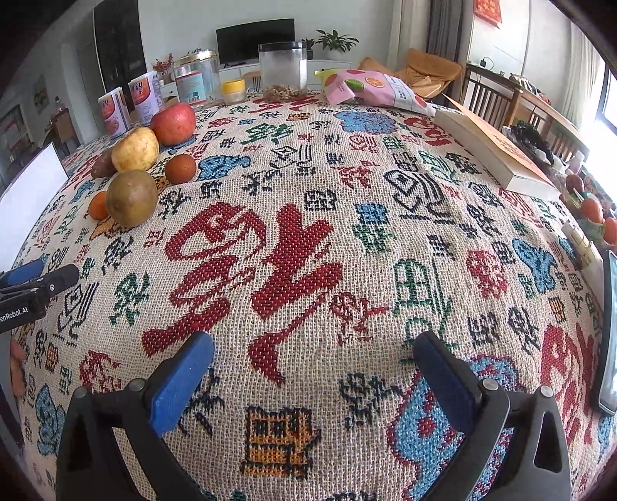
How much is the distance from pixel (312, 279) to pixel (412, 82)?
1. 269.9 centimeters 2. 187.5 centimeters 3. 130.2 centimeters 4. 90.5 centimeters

2

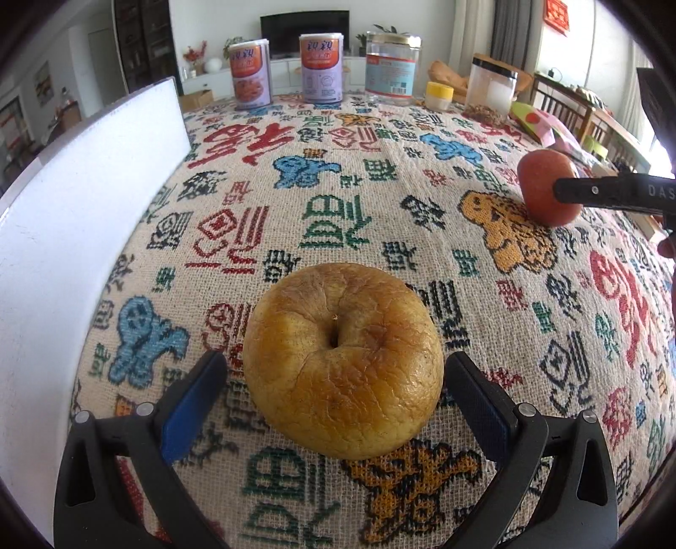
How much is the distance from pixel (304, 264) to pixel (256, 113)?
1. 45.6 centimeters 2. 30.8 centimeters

2

